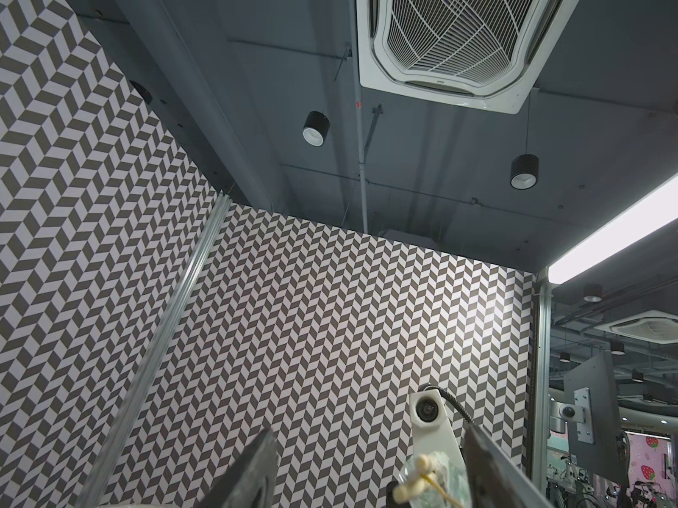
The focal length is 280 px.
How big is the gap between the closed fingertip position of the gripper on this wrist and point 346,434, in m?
0.673

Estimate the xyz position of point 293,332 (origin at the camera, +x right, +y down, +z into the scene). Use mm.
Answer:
(-119, 203, 766)

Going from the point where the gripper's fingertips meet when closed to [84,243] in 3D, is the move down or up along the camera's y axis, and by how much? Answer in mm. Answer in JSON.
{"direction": "up", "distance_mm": 72}

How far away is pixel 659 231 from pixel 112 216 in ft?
3.420

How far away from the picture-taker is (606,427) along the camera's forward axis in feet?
1.622

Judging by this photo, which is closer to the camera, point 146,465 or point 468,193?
point 146,465

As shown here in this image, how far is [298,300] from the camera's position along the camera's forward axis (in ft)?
2.622

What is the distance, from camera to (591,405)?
55.8 centimetres

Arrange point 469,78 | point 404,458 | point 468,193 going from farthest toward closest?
point 468,193, point 469,78, point 404,458

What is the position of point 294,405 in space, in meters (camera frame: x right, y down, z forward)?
(-0.109, 0.358, 0.697)

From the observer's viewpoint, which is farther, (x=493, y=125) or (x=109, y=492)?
(x=493, y=125)

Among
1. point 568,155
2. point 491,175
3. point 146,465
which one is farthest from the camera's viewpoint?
point 491,175

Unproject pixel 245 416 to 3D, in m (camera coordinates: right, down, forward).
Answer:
(-0.233, 0.381, 0.699)

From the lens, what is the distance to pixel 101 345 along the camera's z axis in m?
0.637

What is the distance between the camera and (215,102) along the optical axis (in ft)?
7.097

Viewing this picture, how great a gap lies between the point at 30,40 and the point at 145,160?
9.00 inches

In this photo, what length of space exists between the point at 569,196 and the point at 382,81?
1.980 metres

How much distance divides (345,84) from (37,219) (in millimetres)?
2059

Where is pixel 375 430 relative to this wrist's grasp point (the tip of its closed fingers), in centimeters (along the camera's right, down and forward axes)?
(8.2, 34.4, 56.9)

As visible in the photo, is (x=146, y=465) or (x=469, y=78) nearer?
(x=146, y=465)

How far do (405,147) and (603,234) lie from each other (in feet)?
6.867

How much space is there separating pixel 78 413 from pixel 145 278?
28.6cm

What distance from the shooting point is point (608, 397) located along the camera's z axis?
496 millimetres

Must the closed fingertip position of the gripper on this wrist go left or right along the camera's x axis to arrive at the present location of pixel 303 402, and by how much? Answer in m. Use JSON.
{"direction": "left", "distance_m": 0.095}

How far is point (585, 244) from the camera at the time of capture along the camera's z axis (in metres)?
0.595

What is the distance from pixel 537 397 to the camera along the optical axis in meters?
0.633

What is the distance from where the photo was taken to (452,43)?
1.143 metres
